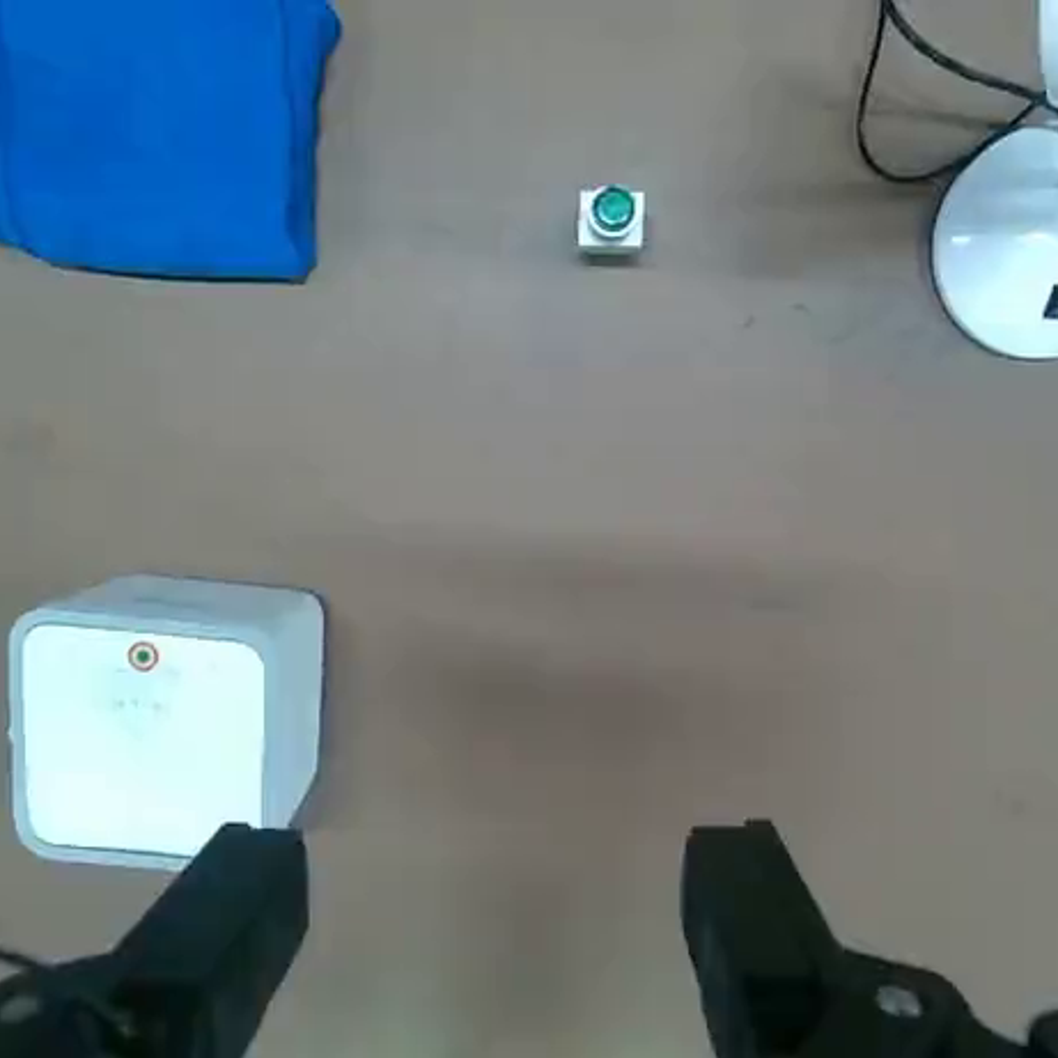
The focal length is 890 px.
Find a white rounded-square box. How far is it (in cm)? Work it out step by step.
Pixel: (159, 717)
Edges: (9, 714), (321, 732)
Span in pixels = √((321 − 9)² + (732 − 714)²) = 313 px
Real span ≈ 17.8 cm
Distance = focal length × real span / span in pixels = 890 × 17.8 / 313 = 50.6 cm
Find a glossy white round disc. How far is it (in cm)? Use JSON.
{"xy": [1010, 244], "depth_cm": 53.6}
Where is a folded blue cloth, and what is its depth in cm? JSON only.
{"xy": [145, 127], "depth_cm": 51.1}
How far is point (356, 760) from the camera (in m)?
0.62
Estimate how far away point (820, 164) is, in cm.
54.0
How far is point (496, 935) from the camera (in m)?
0.65
